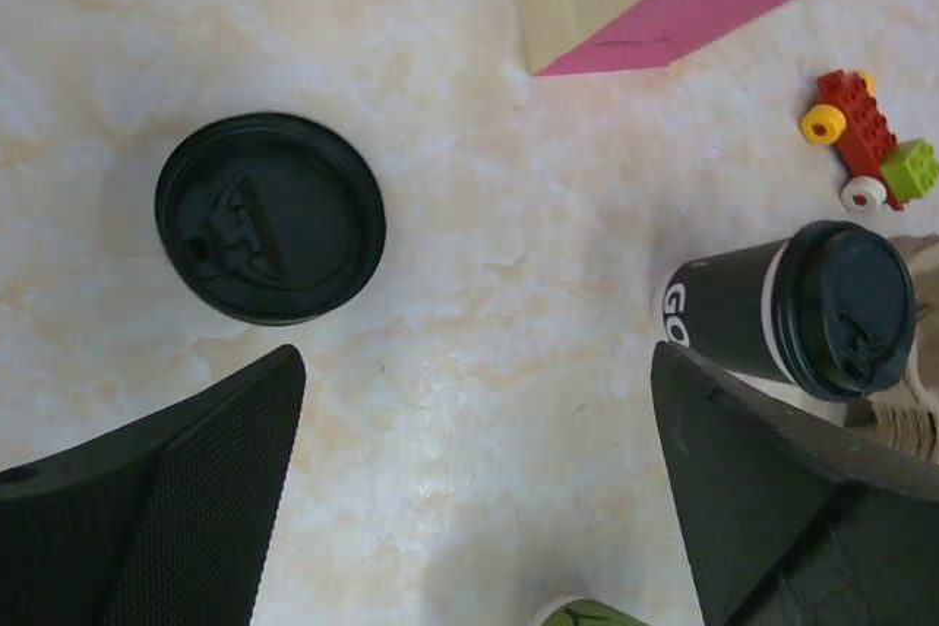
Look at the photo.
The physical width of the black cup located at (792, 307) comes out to 8.1cm.
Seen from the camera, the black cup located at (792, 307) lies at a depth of 29.0cm.
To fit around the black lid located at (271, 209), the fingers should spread 9.2cm.
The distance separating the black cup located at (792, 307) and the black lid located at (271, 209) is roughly 23.9cm.
